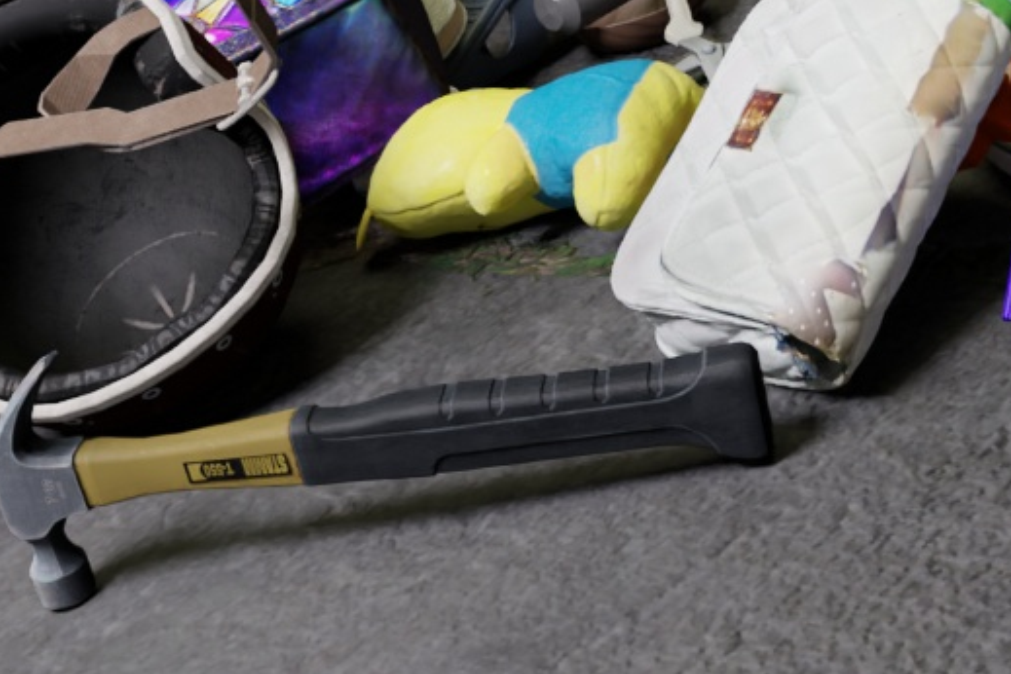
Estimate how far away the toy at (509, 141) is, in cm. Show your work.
Edges: (357, 244), (703, 89)
Actual size: about 21.9 cm
Apparent size = sqrt((703 - 357)^2 + (244 - 89)^2) = 379 px
Focal length: about 1790 px
Depth = focal length * actual size / apparent size = 1790 * 21.9 / 379 = 103.4 cm
